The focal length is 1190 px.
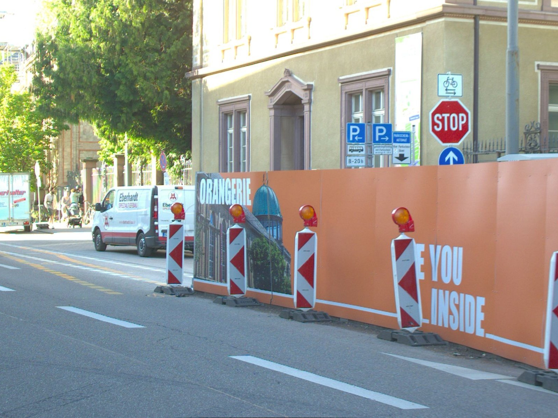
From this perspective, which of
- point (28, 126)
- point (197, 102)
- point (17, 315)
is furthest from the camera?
point (28, 126)

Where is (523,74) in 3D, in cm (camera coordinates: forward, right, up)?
(2433, 497, 271)

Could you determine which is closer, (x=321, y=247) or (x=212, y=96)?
(x=321, y=247)

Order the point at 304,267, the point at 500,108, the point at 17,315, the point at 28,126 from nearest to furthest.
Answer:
the point at 17,315 < the point at 304,267 < the point at 500,108 < the point at 28,126

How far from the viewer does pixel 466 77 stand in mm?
23030

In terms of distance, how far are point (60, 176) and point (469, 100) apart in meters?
42.3

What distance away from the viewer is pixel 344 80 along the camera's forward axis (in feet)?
105

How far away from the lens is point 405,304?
13.2 metres

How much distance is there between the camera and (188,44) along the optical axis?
138 ft

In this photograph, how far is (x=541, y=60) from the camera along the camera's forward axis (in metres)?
27.8

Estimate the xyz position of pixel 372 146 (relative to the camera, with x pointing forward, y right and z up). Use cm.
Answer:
(2478, 195, 130)

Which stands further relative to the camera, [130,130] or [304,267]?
[130,130]

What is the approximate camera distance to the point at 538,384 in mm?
10395

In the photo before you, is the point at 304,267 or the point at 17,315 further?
the point at 304,267

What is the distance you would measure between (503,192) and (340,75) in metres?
20.2

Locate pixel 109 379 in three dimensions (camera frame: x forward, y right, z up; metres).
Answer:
(9.74, -1.38, -1.39)

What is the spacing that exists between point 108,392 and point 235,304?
8.52m

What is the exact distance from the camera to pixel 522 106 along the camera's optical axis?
24.3 metres

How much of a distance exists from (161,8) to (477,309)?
103ft

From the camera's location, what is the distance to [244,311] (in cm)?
1774

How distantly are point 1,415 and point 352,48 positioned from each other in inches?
959

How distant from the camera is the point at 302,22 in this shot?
113ft

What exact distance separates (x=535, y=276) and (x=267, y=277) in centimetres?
719
